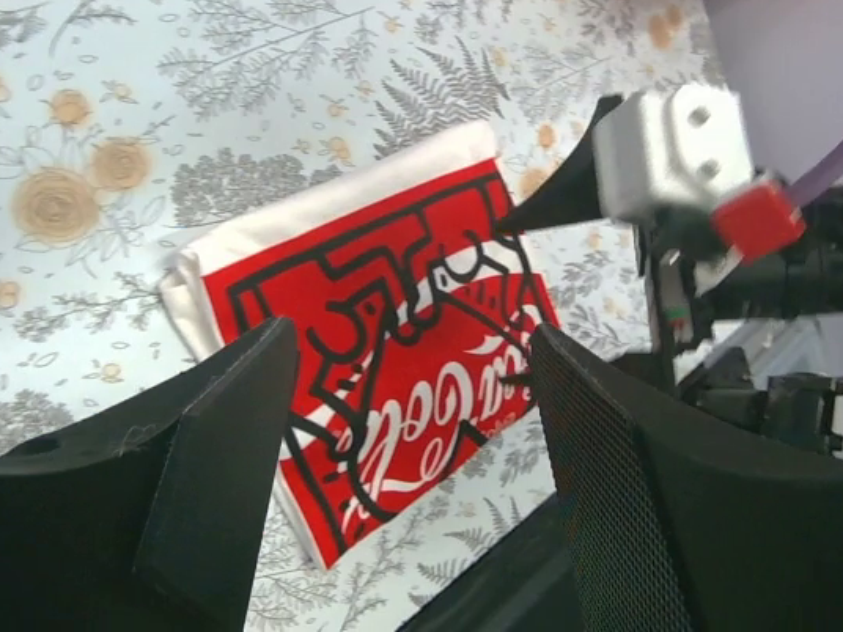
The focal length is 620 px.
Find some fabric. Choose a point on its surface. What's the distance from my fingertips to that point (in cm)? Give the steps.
Where the fingertips would meet: at (408, 335), depth ≈ 14.9 cm
Fabric: at (414, 305), depth ≈ 41.9 cm
Ahead = object depth - fingertip depth = 41.9 - 14.9 = 27.0 cm
Right of the fingertips ≈ 0.2 cm
Down from the fingertips ≈ 1.3 cm
Straight-line distance = sqrt(ahead^2 + right^2 + down^2) = sqrt(27.0^2 + 0.2^2 + 1.3^2) = 27.0 cm
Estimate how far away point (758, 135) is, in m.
0.763
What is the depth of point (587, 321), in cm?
55.9
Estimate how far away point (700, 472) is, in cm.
6.3
